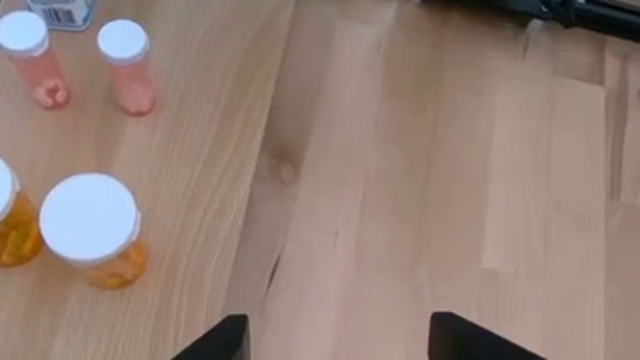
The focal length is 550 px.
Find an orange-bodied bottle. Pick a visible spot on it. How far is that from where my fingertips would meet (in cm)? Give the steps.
Where the fingertips would meet: pixel (353, 334), depth ≈ 10.9 cm
Orange-bodied bottle: pixel (21, 33), depth ≈ 29.9 cm
Ahead = object depth − fingertip depth = 29.9 − 10.9 = 19.0 cm
Right of the fingertips ≈ -16.3 cm
Down from the fingertips ≈ -13.2 cm
Straight-line distance = √(ahead² + right² + down²) = √(19.0² + (-16.3)² + (-13.2)²) = 28.3 cm
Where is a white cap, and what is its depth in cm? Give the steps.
Position in the image: (89, 219)
Opposite edges: (44, 240), (131, 196)
Span in the image = √((131 − 44)² + (240 − 196)²) = 97 px
Actual span ≈ 4.5 cm
Distance from the camera = focal length × actual span / span in the image = 550 × 4.5 / 97 = 25.5 cm
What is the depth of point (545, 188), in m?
0.429
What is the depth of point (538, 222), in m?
0.418
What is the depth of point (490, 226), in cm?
41.3
